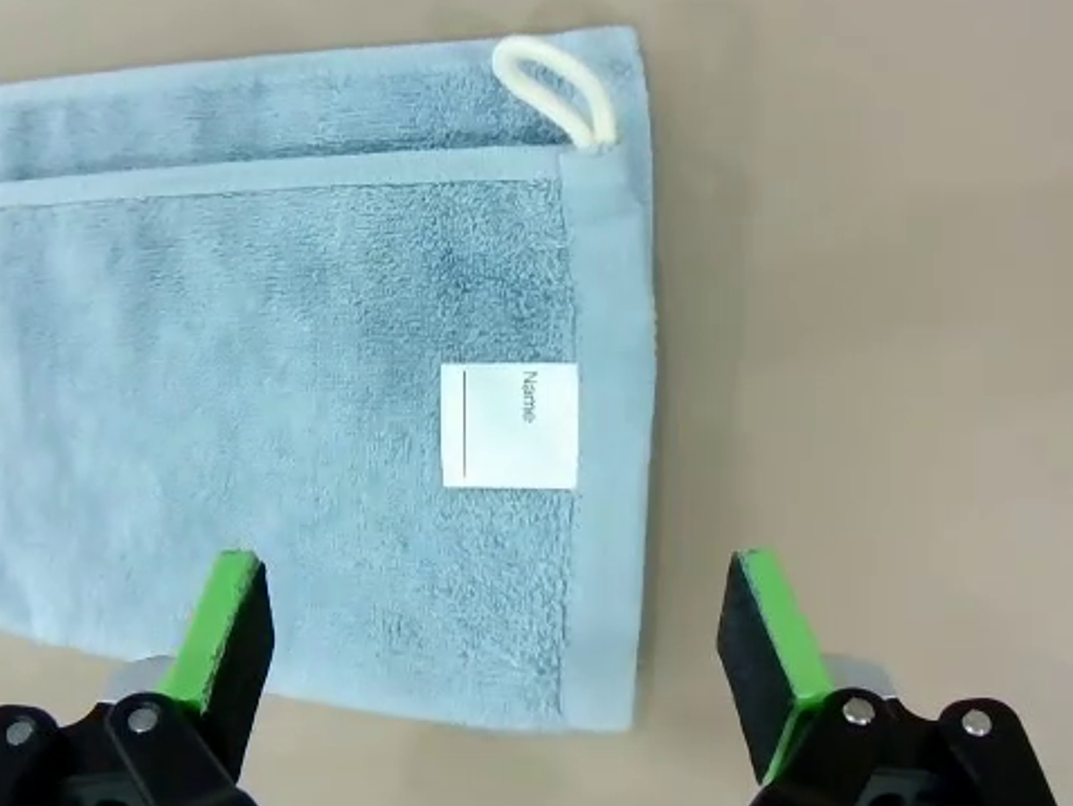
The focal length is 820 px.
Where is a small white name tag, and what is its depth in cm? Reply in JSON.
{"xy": [509, 426], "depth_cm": 20.7}
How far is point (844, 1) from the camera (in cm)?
17.6
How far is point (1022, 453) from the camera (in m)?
0.18
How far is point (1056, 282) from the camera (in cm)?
17.6
